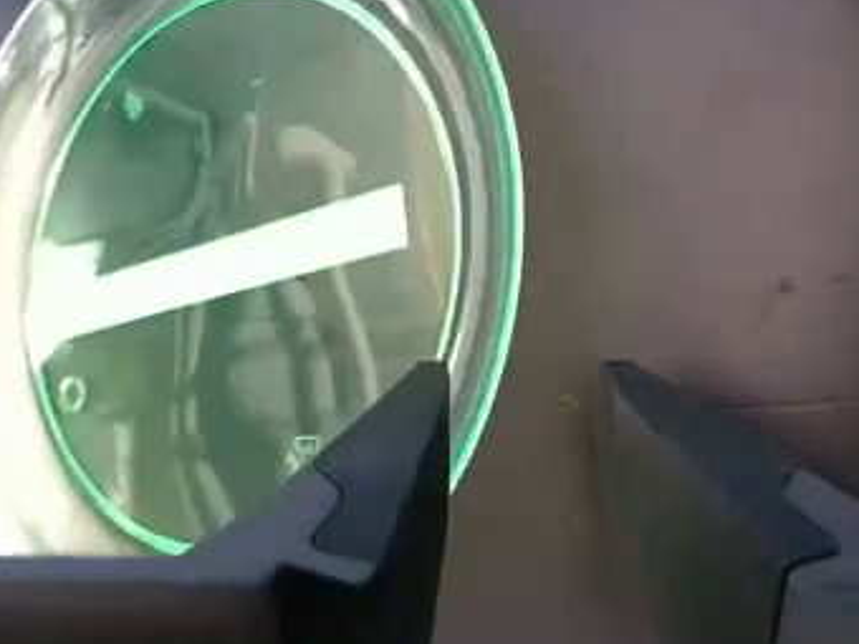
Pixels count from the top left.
| fingertips to the translucent green dish located at (226, 241) along approach axis | 4.1 centimetres. |
| shift to point the gripper at the translucent green dish located at (226, 241) | 4.9 centimetres to the left, 0.7 centimetres up. |
